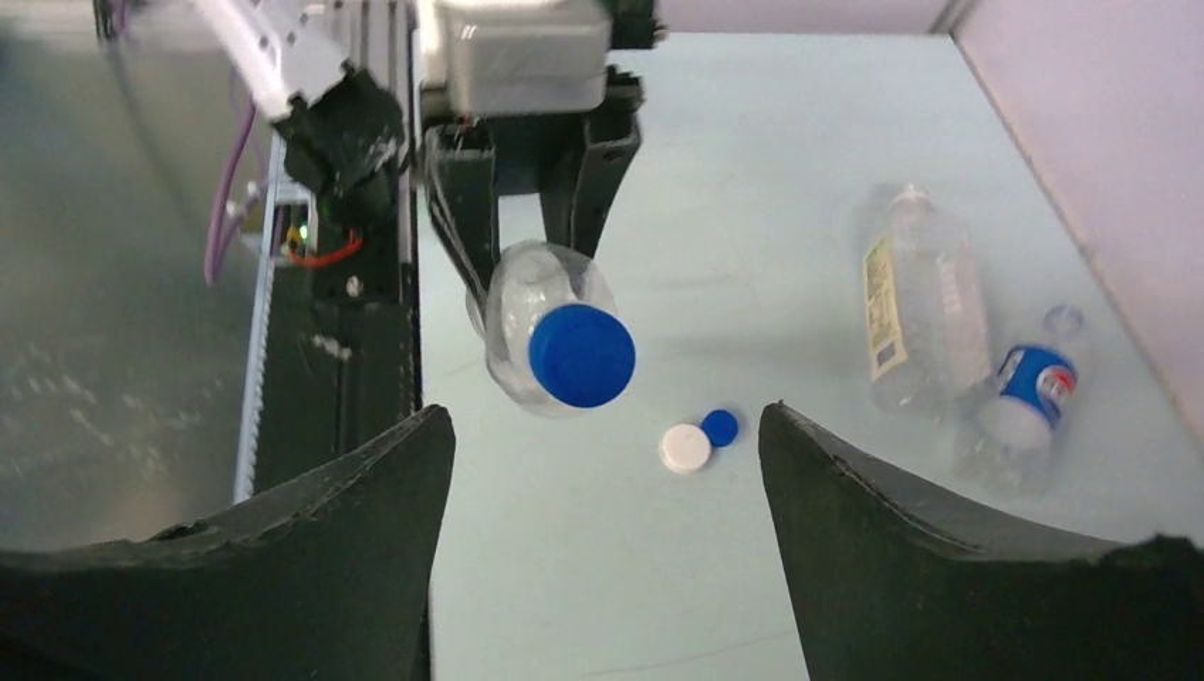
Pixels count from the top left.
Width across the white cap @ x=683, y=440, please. 4.1 centimetres.
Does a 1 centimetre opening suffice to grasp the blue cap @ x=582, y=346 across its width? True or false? False.
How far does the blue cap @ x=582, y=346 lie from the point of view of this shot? 18.0 centimetres.
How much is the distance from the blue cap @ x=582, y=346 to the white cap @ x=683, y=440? 33.8 centimetres.
